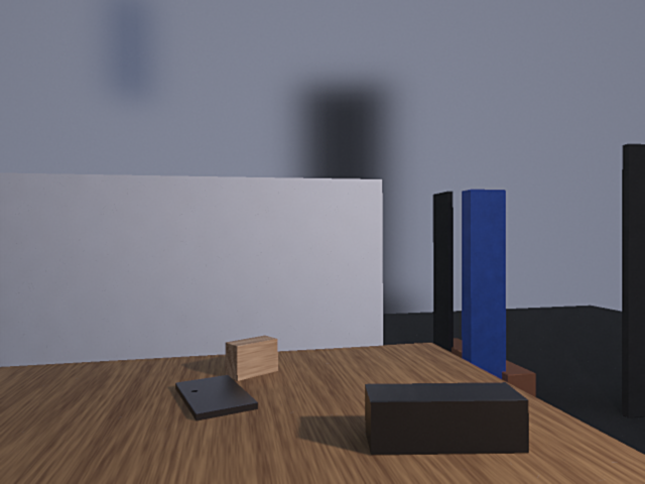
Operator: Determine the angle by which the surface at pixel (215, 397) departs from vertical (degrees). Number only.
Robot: 90
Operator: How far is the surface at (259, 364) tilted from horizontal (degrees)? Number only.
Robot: 90
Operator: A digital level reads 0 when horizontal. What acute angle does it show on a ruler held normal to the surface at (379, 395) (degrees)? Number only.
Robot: 90
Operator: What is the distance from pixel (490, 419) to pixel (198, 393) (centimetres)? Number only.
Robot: 32.2
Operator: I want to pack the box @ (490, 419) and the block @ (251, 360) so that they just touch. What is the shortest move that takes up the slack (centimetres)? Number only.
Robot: 22.2
